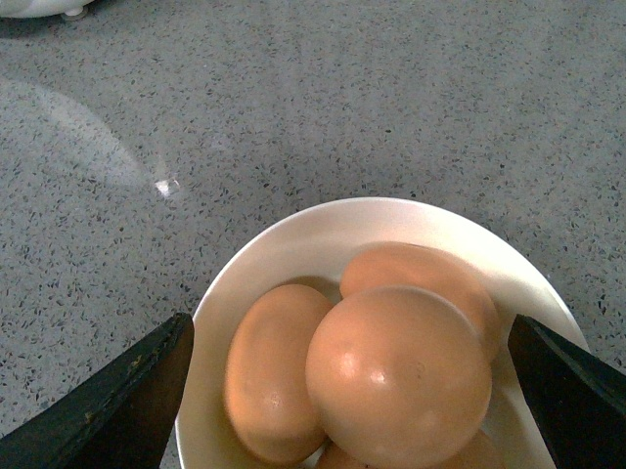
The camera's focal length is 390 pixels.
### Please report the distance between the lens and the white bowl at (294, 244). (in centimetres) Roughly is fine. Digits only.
13

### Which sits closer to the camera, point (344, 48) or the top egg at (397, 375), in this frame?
top egg at (397, 375)

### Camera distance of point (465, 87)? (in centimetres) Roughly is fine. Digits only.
22

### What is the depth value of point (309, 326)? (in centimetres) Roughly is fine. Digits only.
12

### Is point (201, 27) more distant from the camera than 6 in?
Yep

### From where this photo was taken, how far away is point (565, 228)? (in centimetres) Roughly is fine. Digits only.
18

